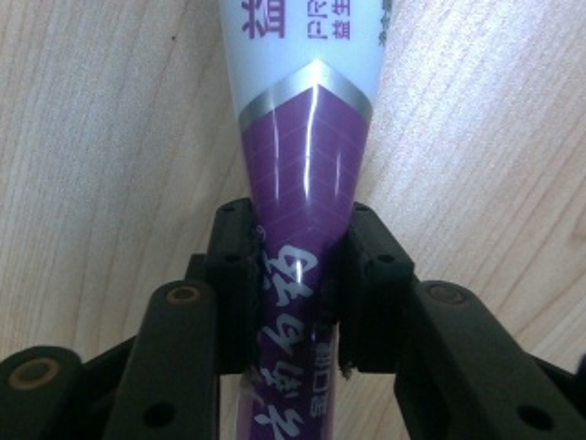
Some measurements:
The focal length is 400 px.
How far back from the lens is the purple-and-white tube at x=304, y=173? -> The distance from the camera to the purple-and-white tube at x=304, y=173 is 0.072 metres.
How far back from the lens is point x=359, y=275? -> The distance from the camera to point x=359, y=275 is 0.074 metres.
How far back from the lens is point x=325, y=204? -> The distance from the camera to point x=325, y=204 is 0.074 metres.
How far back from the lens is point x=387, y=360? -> The distance from the camera to point x=387, y=360 is 0.080 metres.
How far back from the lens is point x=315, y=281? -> The distance from the camera to point x=315, y=281 is 0.078 metres.
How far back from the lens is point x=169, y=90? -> The distance from the camera to point x=169, y=90 is 0.097 metres.
